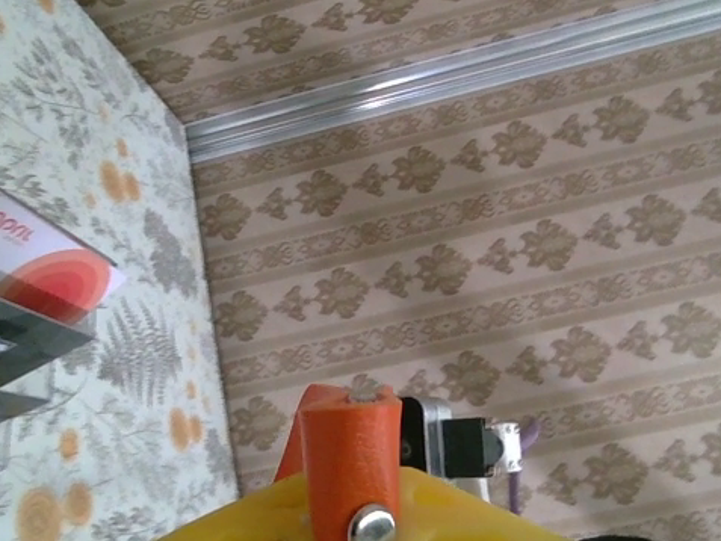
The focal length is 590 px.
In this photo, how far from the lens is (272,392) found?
2.434 feet

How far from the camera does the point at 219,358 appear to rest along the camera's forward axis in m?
0.754

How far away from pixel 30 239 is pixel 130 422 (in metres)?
0.296

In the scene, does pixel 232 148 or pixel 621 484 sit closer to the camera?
pixel 621 484

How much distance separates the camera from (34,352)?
247 millimetres

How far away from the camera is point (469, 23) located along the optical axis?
0.734m

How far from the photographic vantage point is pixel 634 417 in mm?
684

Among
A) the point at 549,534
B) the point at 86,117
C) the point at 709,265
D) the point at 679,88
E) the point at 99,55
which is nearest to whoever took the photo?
the point at 549,534

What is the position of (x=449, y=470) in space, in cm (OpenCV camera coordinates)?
(3.3, 7.5, 21.9)

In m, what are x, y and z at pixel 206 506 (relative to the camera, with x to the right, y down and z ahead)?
(-0.153, 0.234, 0.573)

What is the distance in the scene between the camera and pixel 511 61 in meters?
0.794

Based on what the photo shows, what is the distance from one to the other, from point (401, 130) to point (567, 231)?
10.13 inches

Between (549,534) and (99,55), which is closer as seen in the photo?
(549,534)

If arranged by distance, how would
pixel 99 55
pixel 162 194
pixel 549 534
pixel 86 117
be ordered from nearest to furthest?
1. pixel 549 534
2. pixel 86 117
3. pixel 99 55
4. pixel 162 194

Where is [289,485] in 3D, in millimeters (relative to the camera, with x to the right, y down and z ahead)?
(-10, 30, 82)

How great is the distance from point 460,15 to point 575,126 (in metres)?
0.209

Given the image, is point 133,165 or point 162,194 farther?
point 162,194

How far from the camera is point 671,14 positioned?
0.774 meters

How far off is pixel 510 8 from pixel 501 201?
0.234m

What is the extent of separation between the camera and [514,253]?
74.9cm

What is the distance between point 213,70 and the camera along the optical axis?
28.15 inches

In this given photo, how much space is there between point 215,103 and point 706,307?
665mm

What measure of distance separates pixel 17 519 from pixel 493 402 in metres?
0.524
